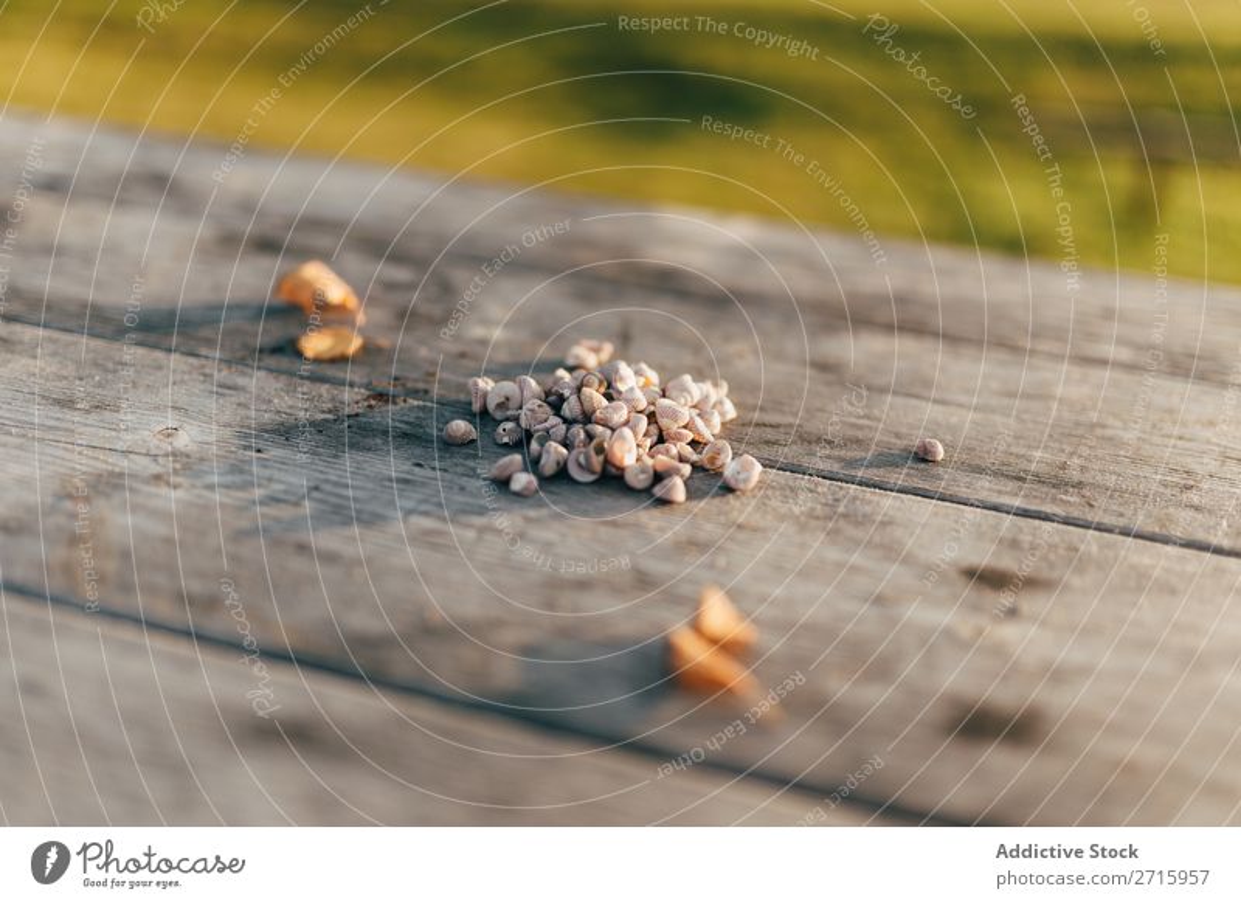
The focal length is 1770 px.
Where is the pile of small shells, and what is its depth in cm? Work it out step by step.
Position in the image: (608, 427)
Edges: (453, 421), (760, 464)
Apparent size = √((760 − 453)² + (464 − 421)²) = 310 px
Physical size ≈ 12.5 cm
Distance from the camera = focal length × physical size / apparent size = 1770 × 12.5 / 310 = 71.4 cm
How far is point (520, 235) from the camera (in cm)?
93.3
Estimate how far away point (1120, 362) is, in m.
0.833
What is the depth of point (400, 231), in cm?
92.8
